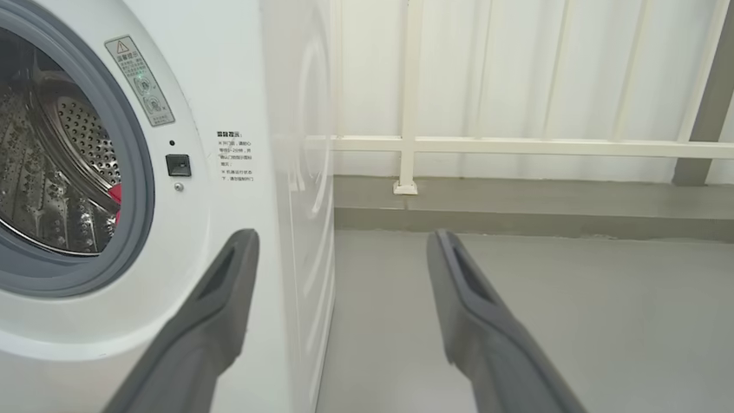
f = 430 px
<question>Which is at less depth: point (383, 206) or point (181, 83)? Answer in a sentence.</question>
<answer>In this photo, of point (383, 206) and point (181, 83), the one closer to the camera is point (181, 83).</answer>
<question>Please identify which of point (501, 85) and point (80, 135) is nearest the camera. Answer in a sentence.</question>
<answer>Of point (501, 85) and point (80, 135), the camera is closer to point (80, 135).</answer>
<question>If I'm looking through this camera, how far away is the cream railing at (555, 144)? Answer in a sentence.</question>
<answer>The distance between the lens and the cream railing at (555, 144) is 1205 millimeters.</answer>
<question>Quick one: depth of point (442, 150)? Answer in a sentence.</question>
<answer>The distance between the lens and point (442, 150) is 1200 millimeters.</answer>
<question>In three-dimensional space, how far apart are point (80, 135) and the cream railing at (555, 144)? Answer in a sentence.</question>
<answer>The straight-line distance between point (80, 135) and the cream railing at (555, 144) is 1137 millimeters.</answer>
